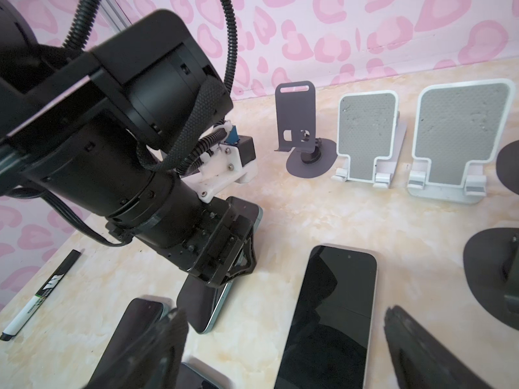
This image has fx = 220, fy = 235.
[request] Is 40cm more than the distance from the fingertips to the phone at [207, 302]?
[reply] yes
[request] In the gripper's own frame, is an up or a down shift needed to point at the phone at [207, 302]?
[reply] down
